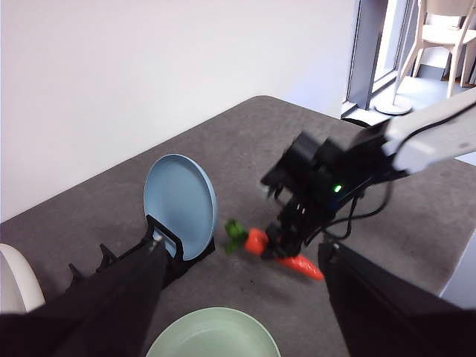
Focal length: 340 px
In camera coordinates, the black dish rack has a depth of 62.4 cm.
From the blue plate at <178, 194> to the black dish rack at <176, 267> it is 13.7 cm.
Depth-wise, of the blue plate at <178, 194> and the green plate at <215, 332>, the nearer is the green plate.
